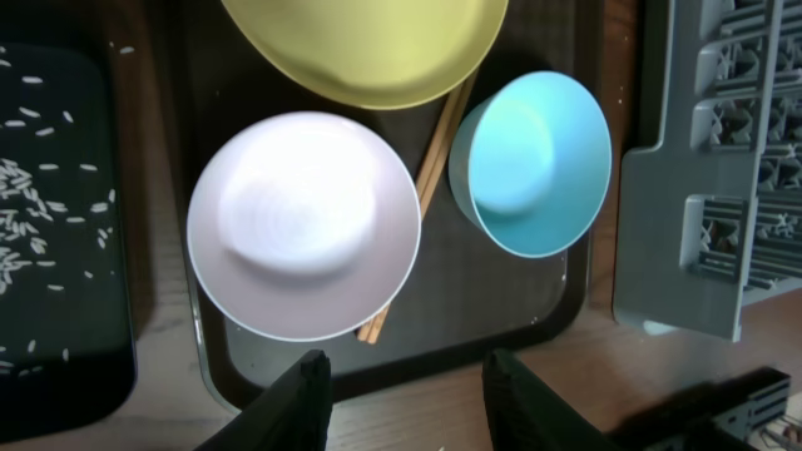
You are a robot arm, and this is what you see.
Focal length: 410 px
Measured from the camera, the farther of the round light blue bowl located at (530, 163) and the white bowl located at (305, 218) is the round light blue bowl.
To grasp the white bowl located at (305, 218), the gripper must open about 11.9 centimetres.
